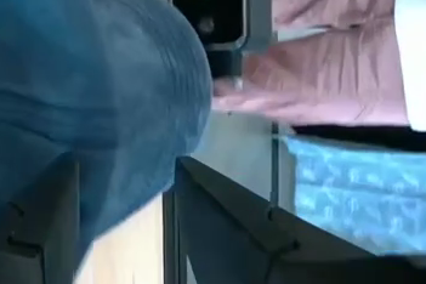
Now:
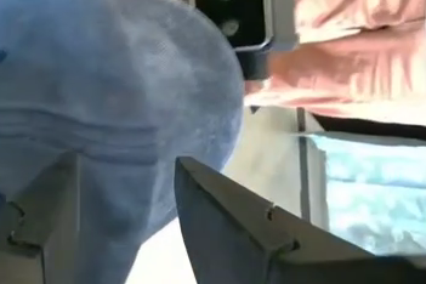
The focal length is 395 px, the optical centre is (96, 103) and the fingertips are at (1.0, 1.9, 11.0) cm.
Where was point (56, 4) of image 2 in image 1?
out of view
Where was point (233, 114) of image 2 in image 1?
[200, 108]
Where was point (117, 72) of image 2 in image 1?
[84, 53]
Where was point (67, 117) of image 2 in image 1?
[32, 98]
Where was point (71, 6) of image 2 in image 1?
out of view
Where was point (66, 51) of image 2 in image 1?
[32, 30]
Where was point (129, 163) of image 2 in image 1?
[90, 147]
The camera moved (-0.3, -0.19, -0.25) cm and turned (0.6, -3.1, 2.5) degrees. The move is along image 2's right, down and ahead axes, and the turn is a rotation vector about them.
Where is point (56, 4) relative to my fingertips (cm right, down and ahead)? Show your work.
Same point in image 1: out of view, so can't triangulate
Depth ≈ 11.5 cm
Right of the camera = (x − centre x) × depth ÷ focal length = (56 − 96) × 11.5 ÷ 395 = -1.2 cm
Down from the camera = (y − centre y) × depth ÷ focal length = (4 − 103) × 11.5 ÷ 395 = -2.9 cm
Offset = (right, down, depth) − fingertips = (-1.2, -2.9, 11.5) − (1.0, 1.9, 11.0) = (-2.2, -4.8, 0.5) cm
Between the fingers? no
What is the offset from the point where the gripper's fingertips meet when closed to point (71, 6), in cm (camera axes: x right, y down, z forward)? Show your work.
Same point in image 1: out of view, so can't triangulate
Depth ≈ 11.6 cm
Right of the camera = (x − centre x) × depth ÷ focal length = (71 − 96) × 11.6 ÷ 395 = -0.7 cm
Down from the camera = (y − centre y) × depth ÷ focal length = (6 − 103) × 11.6 ÷ 395 = -2.8 cm
Offset = (right, down, depth) − fingertips = (-0.7, -2.8, 11.6) − (1.0, 1.9, 11.0) = (-1.7, -4.7, 0.6) cm
Between the fingers? no
